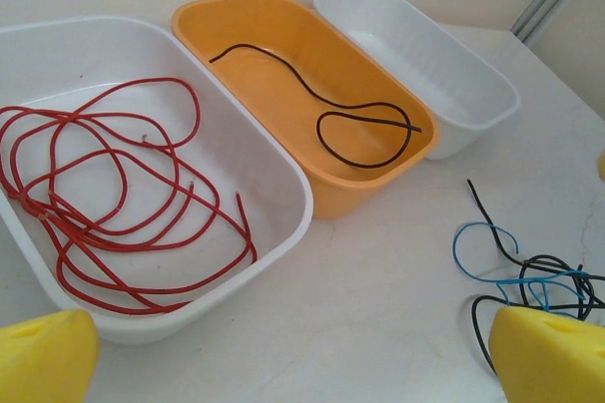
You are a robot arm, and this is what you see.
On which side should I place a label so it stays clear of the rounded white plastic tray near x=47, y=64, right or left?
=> right
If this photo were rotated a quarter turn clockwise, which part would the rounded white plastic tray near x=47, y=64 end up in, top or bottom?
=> top
